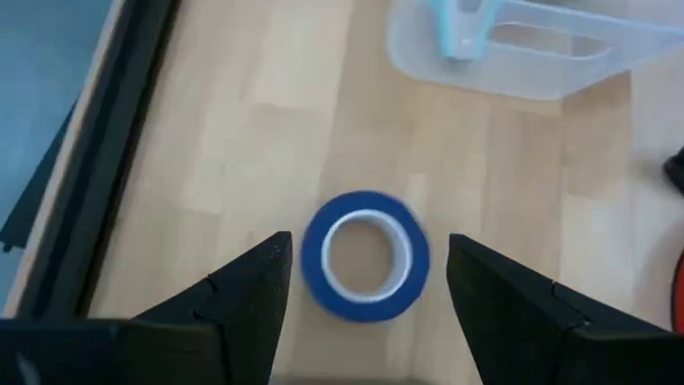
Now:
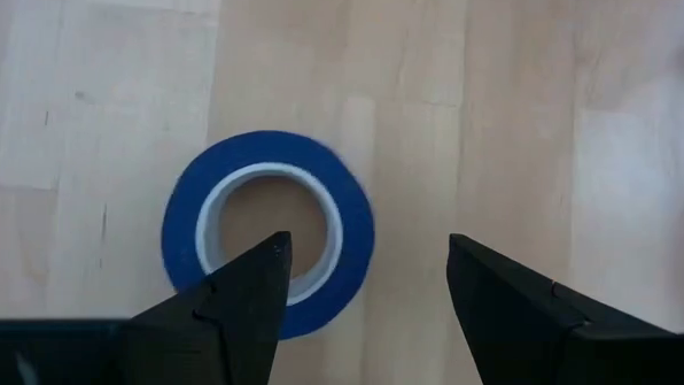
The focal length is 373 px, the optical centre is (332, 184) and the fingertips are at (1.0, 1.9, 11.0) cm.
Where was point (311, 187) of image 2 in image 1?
[391, 227]
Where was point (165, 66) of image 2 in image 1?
[297, 145]
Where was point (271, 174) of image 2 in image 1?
[367, 218]
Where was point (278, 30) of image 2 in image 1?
[369, 128]
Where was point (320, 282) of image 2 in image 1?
[395, 288]
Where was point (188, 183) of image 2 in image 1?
[319, 221]
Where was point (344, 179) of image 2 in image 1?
[410, 223]
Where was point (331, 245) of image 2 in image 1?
[401, 266]
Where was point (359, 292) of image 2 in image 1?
[418, 298]
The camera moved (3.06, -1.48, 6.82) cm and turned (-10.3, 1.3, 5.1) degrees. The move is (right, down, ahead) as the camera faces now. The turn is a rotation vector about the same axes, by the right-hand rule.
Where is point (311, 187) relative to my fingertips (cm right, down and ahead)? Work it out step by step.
Match in image 1: (391, 227)
Lens distortion: small
Corrected for the turn = (391, 227) rotated by (10.3, -1.3, -5.1) degrees = (383, 155)
Disparity in x = 383 - 311 = 72 px
Pixels from centre = 383 - 332 = 51 px
Depth = (focal length * move right - pixels from centre * move ahead) / disparity = (373 * 3.06 - 51 * 6.82) / 72 = (1141.38 - 347.82) / 72 = 793.56 / 72 = 11.0 cm
Right of the camera = (x - centre x) * depth / focal length = (311 - 332) * 11.0 / 373 = -0.6 cm
Down from the camera = (y - centre y) * depth / focal length = (187 - 184) * 11.0 / 373 = 0.1 cm
Offset = (right, down, depth) - fingertips = (-0.6, 0.1, 11.0) - (1.0, 1.9, 11.0) = (-1.6, -1.8, 0.0) cm
Between the fingers? maybe
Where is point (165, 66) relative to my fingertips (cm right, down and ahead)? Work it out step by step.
Match in image 1: (297, 145)
Lens distortion: small
Corrected for the turn = (297, 145) rotated by (10.3, -1.3, -5.1) degrees = (281, 79)
Disparity in x = 281 - 165 = 116 px
Pixels from centre = 281 - 332 = -51 px
Depth = (focal length * move right - pixels from centre * move ahead) / disparity = (373 * 3.06 - (-51) * 6.82) / 116 = (1141.38 - (-347.82)) / 116 = 1489.2 / 116 = 12.8 cm
Right of the camera = (x - centre x) * depth / focal length = (165 - 332) * 12.8 / 373 = -5.7 cm
Down from the camera = (y - centre y) * depth / focal length = (66 - 184) * 12.8 / 373 = -4.0 cm
Offset = (right, down, depth) - fingertips = (-5.7, -4.0, 12.8) - (1.0, 1.9, 11.0) = (-6.7, -5.9, 1.8) cm
Between the fingers? no
